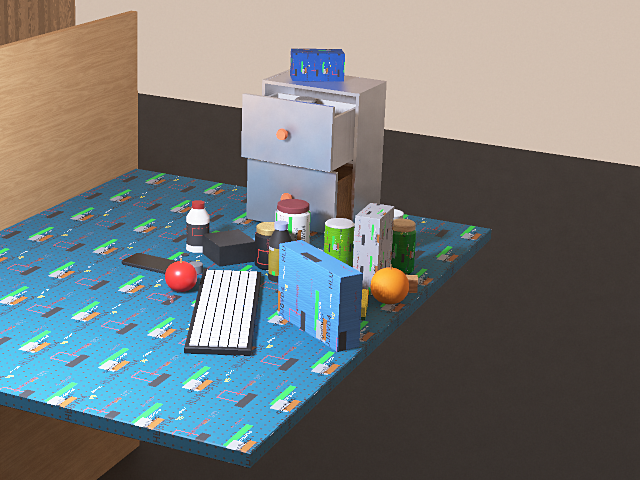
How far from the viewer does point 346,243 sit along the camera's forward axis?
3.09m

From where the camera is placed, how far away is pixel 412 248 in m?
3.13

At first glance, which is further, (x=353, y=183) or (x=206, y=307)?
(x=353, y=183)

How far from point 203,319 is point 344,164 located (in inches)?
32.30

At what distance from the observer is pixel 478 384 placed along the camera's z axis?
183.76 inches

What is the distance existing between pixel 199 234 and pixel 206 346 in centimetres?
57.8

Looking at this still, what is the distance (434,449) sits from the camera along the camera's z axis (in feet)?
13.82

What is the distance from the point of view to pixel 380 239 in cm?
298.4

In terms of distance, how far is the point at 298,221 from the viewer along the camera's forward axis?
3.20m

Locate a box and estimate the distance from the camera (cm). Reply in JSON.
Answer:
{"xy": [373, 241], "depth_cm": 298.0}

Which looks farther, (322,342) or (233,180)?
(233,180)

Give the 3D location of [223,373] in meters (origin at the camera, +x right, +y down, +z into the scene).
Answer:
(-0.181, 0.251, 2.609)

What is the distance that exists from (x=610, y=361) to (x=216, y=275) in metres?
2.25

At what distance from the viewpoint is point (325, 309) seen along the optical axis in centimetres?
273.4

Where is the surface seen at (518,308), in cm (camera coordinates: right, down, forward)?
(76.3, 26.3, 533.7)

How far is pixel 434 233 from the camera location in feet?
11.27

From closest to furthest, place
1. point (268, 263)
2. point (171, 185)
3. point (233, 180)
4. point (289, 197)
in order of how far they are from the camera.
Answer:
point (268, 263) → point (289, 197) → point (171, 185) → point (233, 180)

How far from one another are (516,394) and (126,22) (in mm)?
1838
